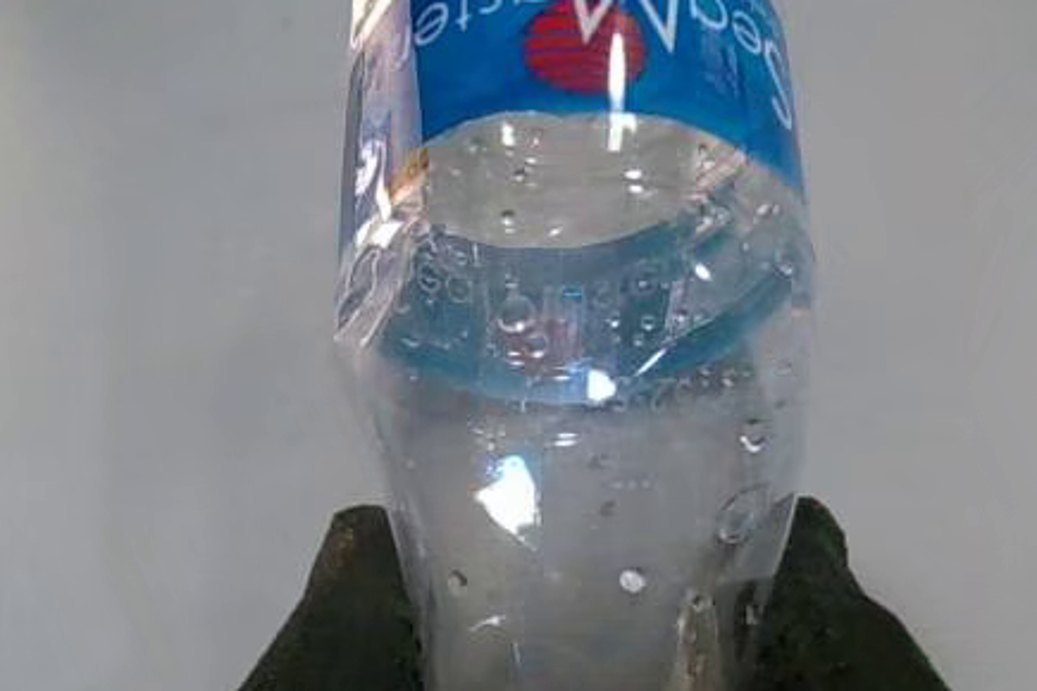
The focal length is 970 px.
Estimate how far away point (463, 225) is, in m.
0.09
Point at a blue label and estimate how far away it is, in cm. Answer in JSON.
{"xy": [556, 15], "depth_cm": 8.8}
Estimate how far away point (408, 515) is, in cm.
8.4
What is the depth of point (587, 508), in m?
0.08
